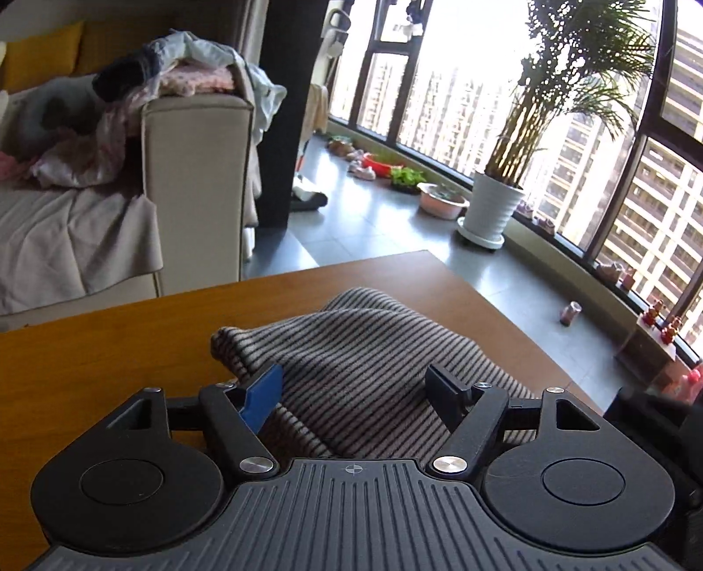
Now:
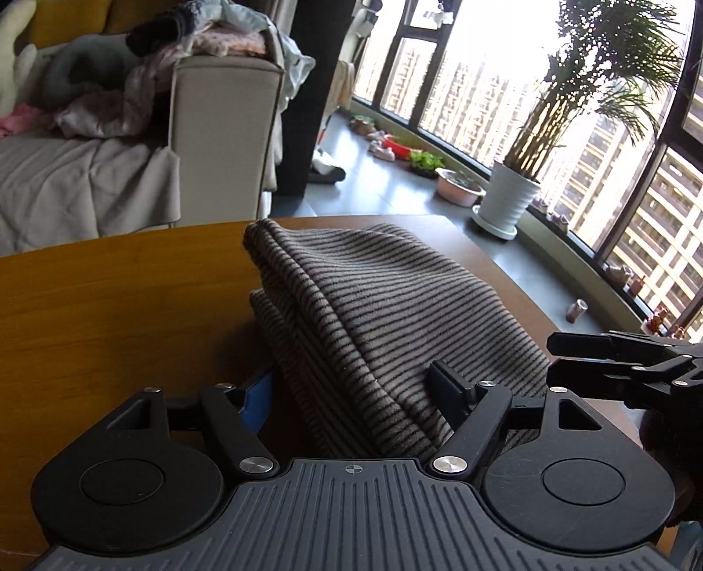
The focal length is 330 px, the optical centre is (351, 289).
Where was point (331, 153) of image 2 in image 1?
[311, 179]
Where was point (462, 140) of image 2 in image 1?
[441, 149]
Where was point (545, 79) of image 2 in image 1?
[519, 83]
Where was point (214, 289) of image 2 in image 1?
[196, 368]
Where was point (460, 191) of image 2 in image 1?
[443, 205]
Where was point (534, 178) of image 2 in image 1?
[517, 184]
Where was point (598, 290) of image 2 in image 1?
[591, 289]
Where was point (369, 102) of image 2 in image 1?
[346, 121]
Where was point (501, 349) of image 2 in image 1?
hidden
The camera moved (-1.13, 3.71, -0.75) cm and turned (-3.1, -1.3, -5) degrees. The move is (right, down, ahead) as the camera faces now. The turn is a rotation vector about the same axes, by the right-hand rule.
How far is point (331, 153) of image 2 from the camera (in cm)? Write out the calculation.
In image 1: (311, 179)
Lens distortion: too large to triangulate
Depth by eye ≈ 218.3 cm
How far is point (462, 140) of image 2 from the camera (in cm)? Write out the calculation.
In image 1: (441, 149)
Lens distortion: too large to triangulate
Depth by eye ≈ 241.5 cm
